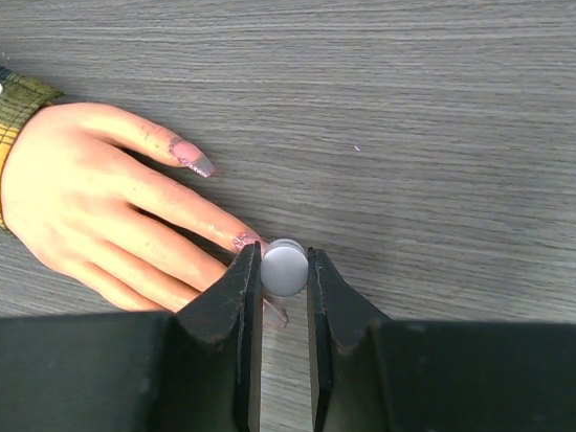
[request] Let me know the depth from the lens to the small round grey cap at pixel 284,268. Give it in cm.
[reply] It's 12.8 centimeters away.
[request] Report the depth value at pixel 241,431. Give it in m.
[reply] Roughly 0.075 meters.
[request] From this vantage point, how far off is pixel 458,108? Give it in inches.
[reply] About 6.6 inches from the camera.
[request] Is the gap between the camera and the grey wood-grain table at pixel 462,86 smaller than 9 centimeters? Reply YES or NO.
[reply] NO
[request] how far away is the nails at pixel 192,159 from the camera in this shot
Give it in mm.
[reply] Estimated at 186 millimeters.
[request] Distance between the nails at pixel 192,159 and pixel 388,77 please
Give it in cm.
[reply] The distance is about 9.5 centimeters.
